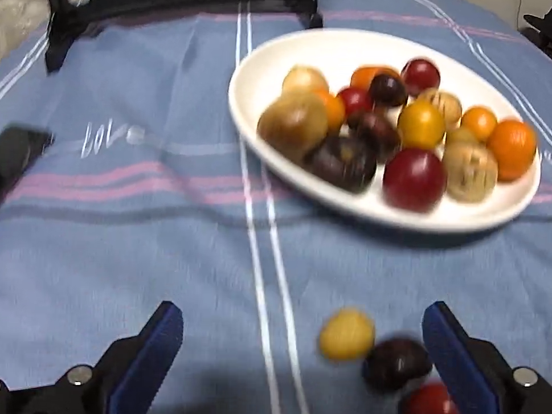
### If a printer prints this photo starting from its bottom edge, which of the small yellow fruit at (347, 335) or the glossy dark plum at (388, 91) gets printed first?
the small yellow fruit

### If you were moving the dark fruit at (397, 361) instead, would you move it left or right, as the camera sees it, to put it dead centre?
left

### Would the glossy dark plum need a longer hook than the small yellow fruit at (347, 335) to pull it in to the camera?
yes

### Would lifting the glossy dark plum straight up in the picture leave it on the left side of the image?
no

